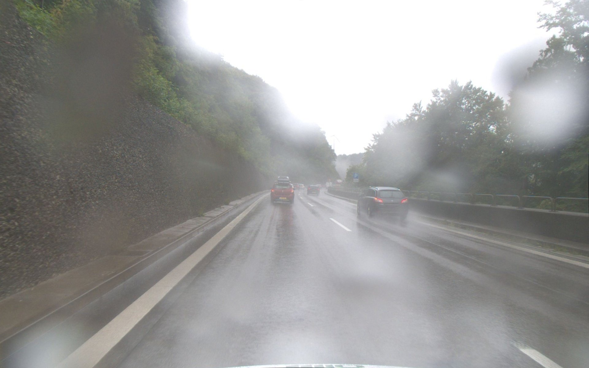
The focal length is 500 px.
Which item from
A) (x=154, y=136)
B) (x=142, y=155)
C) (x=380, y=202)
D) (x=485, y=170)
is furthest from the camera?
(x=485, y=170)

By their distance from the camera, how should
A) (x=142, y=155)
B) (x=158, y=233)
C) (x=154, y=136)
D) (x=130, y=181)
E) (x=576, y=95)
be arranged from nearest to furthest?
1. (x=130, y=181)
2. (x=158, y=233)
3. (x=142, y=155)
4. (x=154, y=136)
5. (x=576, y=95)

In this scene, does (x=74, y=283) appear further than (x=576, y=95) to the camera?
No

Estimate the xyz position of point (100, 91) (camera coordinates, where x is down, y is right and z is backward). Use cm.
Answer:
(-191, -444, -1107)

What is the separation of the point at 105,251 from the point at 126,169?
2905 millimetres

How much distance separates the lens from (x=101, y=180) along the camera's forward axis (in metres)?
9.75

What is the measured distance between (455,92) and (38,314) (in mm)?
64982

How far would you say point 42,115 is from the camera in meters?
7.86

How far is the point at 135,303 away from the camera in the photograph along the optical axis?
629cm

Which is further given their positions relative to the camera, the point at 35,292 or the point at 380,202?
the point at 380,202

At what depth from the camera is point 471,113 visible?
6282cm

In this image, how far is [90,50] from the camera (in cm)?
1383

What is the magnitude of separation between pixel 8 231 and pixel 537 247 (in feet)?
41.5

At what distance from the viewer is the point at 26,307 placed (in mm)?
5378

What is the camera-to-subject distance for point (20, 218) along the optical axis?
6.25m

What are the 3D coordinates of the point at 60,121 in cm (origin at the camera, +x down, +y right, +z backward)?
(-98, -410, -850)

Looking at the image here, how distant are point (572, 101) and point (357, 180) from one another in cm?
2386

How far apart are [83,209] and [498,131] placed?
49.7m

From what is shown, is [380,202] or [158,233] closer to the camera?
[158,233]

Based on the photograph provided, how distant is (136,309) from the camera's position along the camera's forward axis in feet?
19.3

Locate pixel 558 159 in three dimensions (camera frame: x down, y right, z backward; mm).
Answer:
(-1588, 20278, -38719)

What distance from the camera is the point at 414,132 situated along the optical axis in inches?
2613

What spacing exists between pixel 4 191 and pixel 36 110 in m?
1.99
